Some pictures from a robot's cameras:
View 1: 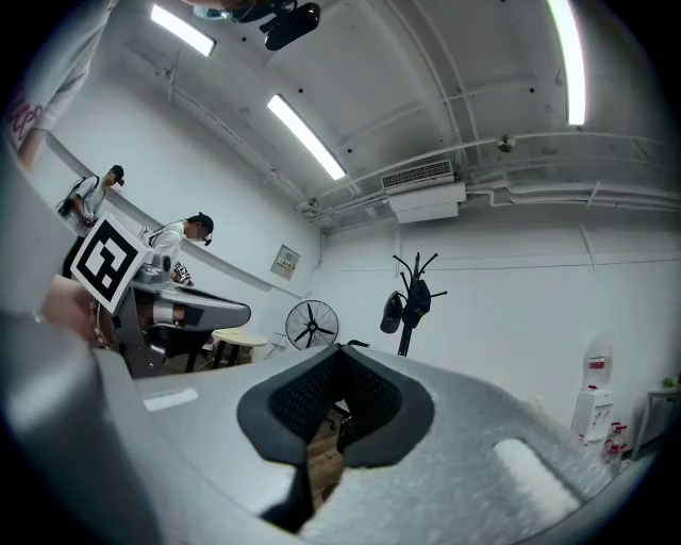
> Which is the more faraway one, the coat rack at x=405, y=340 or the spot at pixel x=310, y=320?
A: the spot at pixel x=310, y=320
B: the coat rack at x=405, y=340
A
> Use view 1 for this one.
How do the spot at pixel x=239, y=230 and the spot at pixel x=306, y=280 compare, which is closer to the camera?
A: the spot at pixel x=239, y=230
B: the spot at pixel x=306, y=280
A
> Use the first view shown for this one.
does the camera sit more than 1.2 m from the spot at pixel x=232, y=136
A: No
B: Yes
B
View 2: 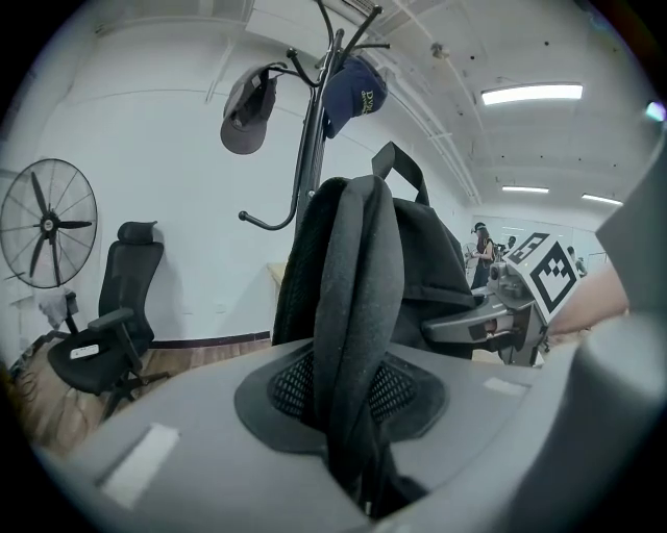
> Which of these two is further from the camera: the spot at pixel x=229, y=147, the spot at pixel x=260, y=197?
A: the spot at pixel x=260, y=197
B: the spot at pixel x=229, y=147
A
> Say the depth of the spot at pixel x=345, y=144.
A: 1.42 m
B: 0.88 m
A
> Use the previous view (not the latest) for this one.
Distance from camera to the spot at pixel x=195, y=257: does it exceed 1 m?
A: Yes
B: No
A
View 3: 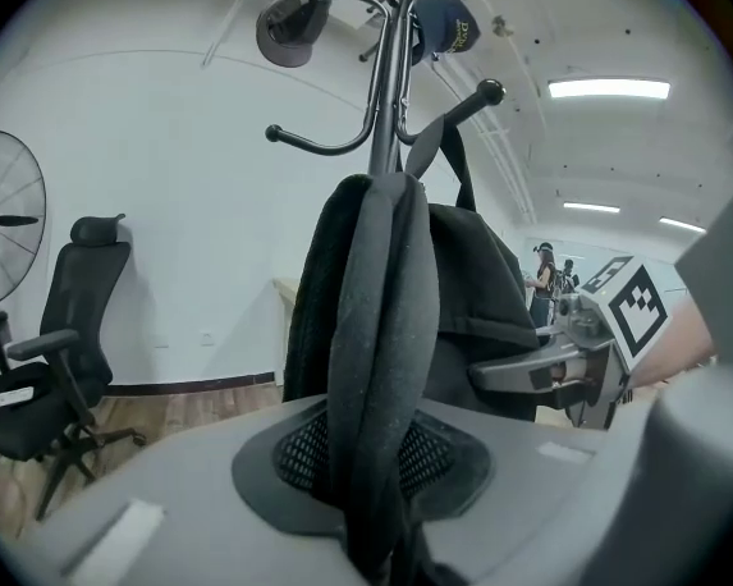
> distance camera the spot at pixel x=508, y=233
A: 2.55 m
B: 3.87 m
B
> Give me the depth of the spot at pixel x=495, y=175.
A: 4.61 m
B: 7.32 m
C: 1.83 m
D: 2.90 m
D
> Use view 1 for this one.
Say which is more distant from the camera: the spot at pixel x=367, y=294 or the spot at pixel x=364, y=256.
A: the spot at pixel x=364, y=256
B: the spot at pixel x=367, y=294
A
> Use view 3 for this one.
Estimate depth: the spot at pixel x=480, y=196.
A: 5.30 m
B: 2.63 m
B
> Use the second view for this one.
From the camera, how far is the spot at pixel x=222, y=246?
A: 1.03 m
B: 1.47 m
A
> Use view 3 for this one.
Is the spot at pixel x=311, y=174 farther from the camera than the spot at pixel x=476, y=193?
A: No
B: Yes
A
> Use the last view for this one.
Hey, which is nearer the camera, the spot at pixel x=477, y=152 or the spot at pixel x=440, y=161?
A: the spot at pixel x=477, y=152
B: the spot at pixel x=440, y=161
B
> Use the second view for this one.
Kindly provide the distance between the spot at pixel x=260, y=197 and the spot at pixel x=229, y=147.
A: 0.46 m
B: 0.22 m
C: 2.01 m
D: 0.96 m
D
